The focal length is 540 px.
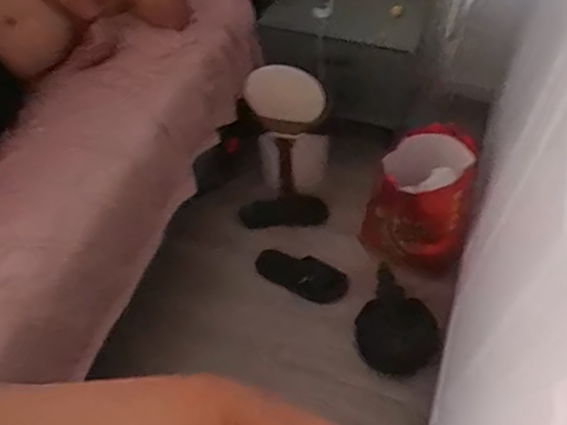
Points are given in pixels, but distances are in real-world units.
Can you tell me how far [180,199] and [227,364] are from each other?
0.52 metres

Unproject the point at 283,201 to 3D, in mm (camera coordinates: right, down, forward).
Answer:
(1, -37, 1761)

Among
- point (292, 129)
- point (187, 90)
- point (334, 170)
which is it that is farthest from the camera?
point (334, 170)

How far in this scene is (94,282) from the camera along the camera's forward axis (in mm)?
1202

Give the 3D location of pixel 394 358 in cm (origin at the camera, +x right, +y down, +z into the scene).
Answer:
(31.0, 40.9, 150.1)

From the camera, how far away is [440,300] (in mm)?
1479

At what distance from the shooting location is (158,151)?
4.447 feet

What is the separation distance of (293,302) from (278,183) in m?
0.38

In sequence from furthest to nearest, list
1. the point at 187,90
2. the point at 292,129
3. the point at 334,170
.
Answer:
the point at 334,170
the point at 292,129
the point at 187,90

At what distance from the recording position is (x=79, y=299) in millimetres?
1189

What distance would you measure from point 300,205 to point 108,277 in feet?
2.42

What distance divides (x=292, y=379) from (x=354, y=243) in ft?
1.44

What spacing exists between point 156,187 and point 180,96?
0.814 ft

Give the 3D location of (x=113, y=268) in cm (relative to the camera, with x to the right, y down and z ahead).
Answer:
(-38.7, 12.8, 122.3)

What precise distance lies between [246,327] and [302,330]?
17.3 cm

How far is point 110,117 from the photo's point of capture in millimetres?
1249

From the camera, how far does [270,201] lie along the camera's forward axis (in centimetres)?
177.0

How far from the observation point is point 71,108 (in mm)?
1220

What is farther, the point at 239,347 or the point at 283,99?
the point at 239,347

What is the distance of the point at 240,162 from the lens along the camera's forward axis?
64.76 inches

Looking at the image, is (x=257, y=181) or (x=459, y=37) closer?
(x=459, y=37)

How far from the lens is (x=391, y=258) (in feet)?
5.04

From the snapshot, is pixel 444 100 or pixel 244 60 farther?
pixel 444 100
